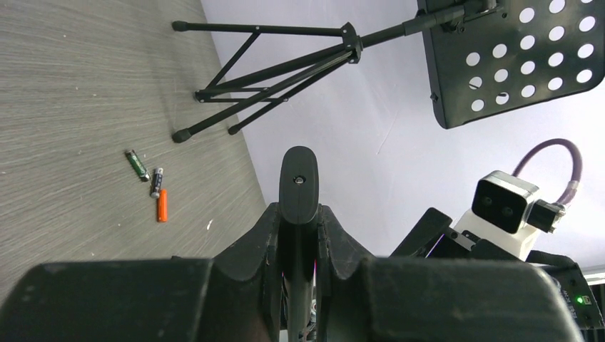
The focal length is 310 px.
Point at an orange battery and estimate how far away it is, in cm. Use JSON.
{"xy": [163, 201], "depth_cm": 40.4}
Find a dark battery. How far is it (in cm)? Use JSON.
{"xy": [158, 174], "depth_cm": 40.9}
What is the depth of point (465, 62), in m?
0.54
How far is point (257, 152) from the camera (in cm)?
79.8
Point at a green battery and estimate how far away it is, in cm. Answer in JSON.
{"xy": [133, 158], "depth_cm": 37.3}
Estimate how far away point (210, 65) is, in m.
0.67
